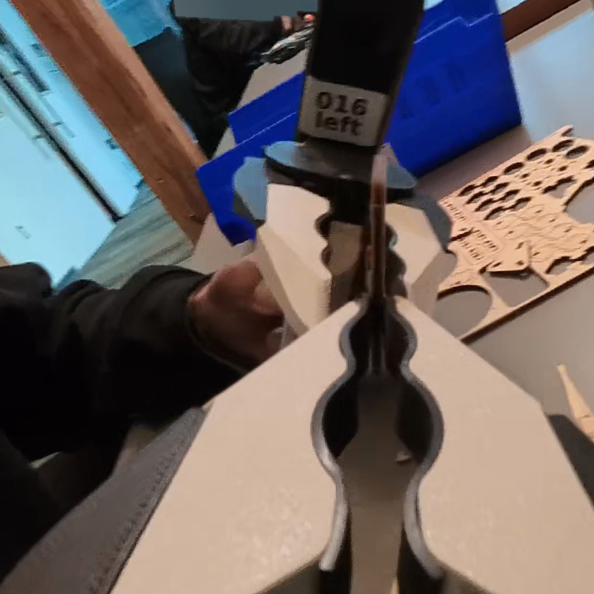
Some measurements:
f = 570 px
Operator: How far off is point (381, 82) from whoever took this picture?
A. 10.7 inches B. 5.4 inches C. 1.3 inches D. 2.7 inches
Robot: A. 10.7 inches
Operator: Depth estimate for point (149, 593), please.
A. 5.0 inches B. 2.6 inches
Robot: B. 2.6 inches
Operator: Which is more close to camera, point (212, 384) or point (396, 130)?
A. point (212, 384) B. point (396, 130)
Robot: A. point (212, 384)
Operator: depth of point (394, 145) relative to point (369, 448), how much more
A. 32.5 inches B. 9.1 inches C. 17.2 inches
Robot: B. 9.1 inches
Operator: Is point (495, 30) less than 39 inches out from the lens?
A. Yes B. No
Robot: A. Yes
